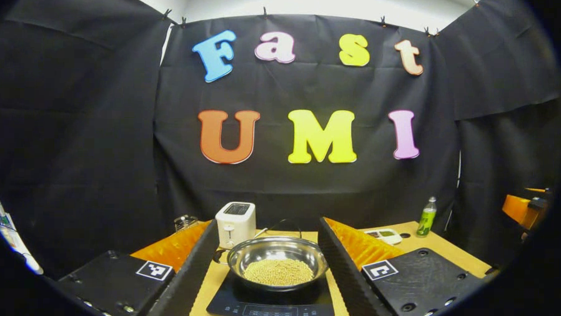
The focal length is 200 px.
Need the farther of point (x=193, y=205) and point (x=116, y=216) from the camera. point (x=193, y=205)
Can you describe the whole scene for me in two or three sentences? A metal pan holding small yellowish beans or grains sits on a black cooktop on a light wooden table, between the two jaws of a gripper. A white appliance stands behind it on the left and a green bottle is off to the right. Black cloth hangs all around, with big colorful letters on it spelling "Fast UMI".
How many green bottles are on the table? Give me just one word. One
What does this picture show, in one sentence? It shows a gripper's view of a metal pan of small yellowish beans or grains on a cooktop, in front of a black curtain decorated with colorful letters.
